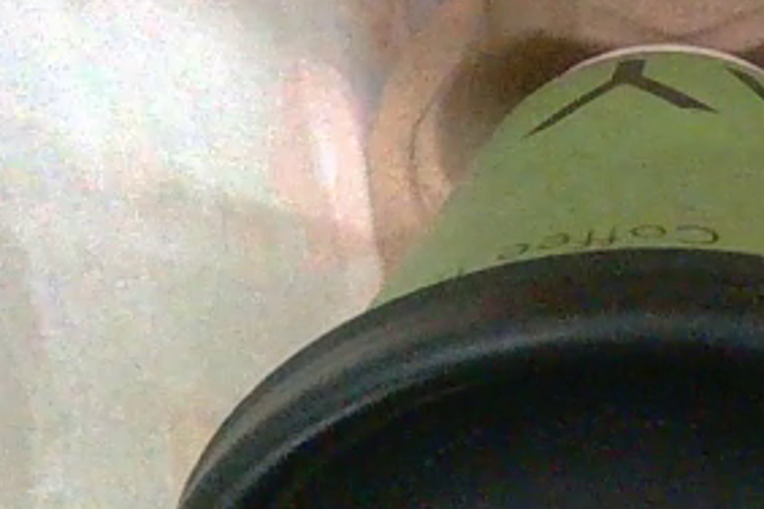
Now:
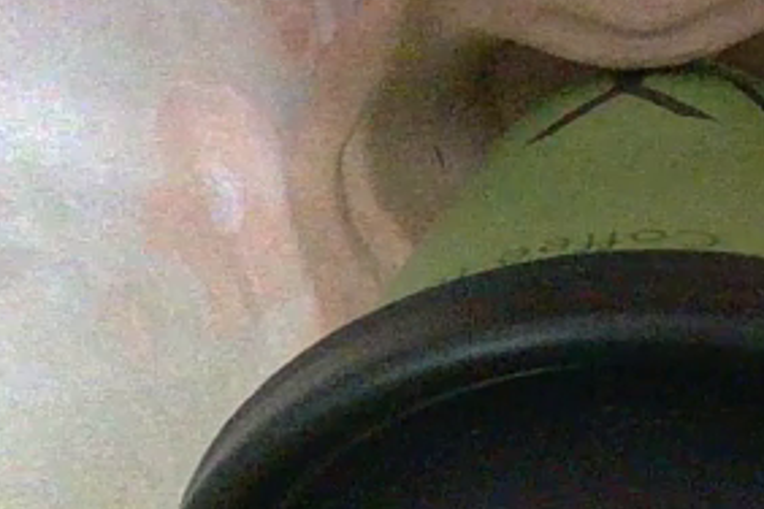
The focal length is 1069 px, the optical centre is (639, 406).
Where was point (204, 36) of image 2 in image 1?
[315, 23]
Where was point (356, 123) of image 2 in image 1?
[428, 106]
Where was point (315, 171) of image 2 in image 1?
[394, 146]
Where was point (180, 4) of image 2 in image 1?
out of view
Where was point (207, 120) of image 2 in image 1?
[314, 93]
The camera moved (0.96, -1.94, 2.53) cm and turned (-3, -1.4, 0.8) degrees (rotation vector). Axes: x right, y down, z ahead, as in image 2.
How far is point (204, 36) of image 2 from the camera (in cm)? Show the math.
Same point in image 1: (315, 23)
Lens distortion: small
With the camera's turn undone = (315, 23) rotated by (3, 1.4, -0.8) degrees = (331, -34)
Shift in x = 331 − 204 = 127 px
Pixels from centre = 331 − 639 = -308 px
Depth = (focal length × move right − pixels from centre × move ahead) / shift = (1069 × 0.96 − (-308) × 2.53) / 127 = (1026.24 − (-779.24)) / 127 = 1805.48 / 127 = 14.2 cm
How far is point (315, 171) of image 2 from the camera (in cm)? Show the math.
Same point in image 1: (394, 146)
Lens distortion: small
With the camera's turn undone = (394, 146) rotated by (3, 1.4, -0.8) degrees = (414, 91)
Shift in x = 414 − 315 = 99 px
Pixels from centre = 414 − 639 = -225 px
Depth = (focal length × move right − pixels from centre × move ahead) / shift = (1069 × 0.96 − (-225) × 2.53) / 99 = (1026.24 − (-569.25)) / 99 = 1595.49 / 99 = 16.1 cm
